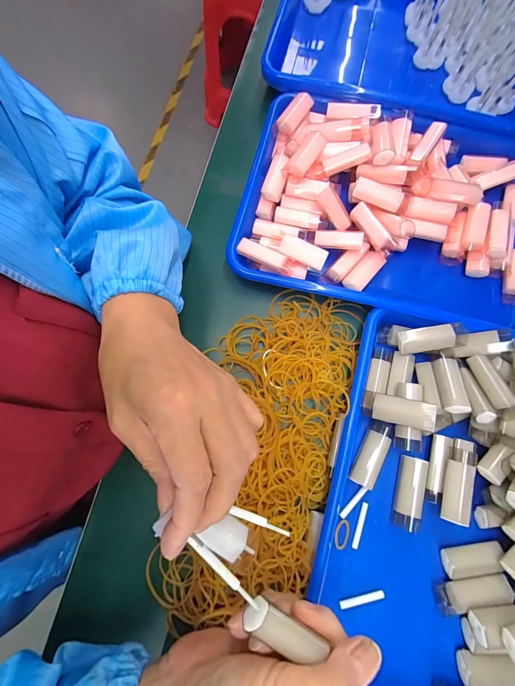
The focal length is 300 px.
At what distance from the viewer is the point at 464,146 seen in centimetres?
34.9

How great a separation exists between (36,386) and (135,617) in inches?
8.62

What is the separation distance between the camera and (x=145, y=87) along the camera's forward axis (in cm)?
135.9

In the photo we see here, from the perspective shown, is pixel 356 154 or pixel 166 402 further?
pixel 356 154

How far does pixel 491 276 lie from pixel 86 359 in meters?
0.40

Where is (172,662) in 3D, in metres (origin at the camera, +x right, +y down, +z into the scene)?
(-0.051, 0.195, 0.192)

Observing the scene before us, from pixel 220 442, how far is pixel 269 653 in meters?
0.13

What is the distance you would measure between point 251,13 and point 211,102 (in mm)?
369

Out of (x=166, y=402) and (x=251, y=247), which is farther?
(x=251, y=247)

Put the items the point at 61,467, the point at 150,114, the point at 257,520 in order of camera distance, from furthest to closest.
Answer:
the point at 150,114, the point at 61,467, the point at 257,520

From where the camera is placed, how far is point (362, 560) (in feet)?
0.88

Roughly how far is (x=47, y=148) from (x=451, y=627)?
1.592 feet

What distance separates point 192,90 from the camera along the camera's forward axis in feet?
4.10

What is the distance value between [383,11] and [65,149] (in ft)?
1.71

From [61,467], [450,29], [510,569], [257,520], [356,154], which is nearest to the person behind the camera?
[257,520]

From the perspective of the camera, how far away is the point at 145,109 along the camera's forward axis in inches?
55.24

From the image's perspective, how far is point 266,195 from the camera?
324 millimetres

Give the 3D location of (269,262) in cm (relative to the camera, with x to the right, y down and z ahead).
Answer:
(1.3, -8.1, 30.2)

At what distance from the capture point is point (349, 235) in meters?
0.31

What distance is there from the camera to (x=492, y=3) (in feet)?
1.16

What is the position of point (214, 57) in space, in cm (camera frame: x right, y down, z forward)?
(-15.0, -102.5, 106.6)

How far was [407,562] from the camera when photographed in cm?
26.9

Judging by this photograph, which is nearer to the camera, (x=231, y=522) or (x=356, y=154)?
(x=231, y=522)
